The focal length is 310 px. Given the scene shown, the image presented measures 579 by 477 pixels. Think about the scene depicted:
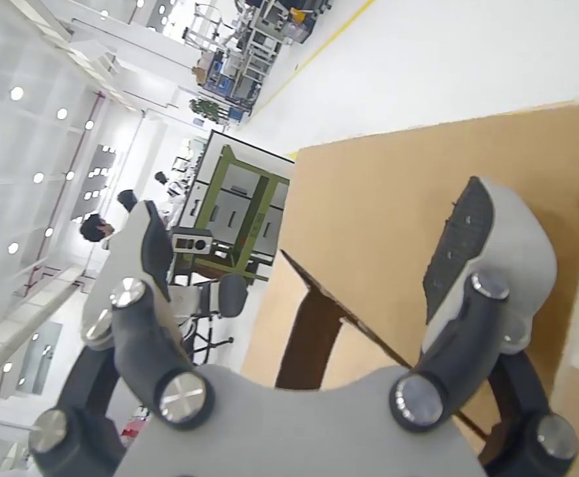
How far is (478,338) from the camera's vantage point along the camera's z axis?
67 millimetres

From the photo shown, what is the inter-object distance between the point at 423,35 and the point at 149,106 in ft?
20.022

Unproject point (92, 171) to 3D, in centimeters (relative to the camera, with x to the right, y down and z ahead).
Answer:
(-412.2, -139.7, 648.1)

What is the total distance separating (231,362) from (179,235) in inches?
105.36

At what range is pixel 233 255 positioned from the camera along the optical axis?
200.7cm

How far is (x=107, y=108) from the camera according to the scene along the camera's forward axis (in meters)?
6.216

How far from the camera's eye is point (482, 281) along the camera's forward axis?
71 mm

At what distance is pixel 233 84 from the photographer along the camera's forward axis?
5056 millimetres

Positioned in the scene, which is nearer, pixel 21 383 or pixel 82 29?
pixel 82 29

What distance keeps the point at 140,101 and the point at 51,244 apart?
341.7 cm

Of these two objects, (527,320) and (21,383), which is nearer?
(527,320)

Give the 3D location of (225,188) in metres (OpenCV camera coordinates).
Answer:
(-0.401, -0.308, 1.902)

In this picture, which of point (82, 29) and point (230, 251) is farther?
point (82, 29)

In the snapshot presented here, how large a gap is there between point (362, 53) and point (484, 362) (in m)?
2.559

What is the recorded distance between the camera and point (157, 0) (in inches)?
212.88

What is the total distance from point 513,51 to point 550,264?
1326 millimetres

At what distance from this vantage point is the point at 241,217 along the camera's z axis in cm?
199.5

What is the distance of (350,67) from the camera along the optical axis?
225.2cm

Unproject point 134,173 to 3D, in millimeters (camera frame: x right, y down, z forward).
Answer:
(-3240, -1357, 6452)

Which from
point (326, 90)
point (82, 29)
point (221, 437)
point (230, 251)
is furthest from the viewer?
point (82, 29)

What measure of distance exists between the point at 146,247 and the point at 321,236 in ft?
0.548

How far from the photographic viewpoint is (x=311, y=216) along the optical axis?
0.279 metres

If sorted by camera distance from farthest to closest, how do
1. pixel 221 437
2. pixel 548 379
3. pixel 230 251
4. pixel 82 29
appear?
pixel 82 29
pixel 230 251
pixel 548 379
pixel 221 437
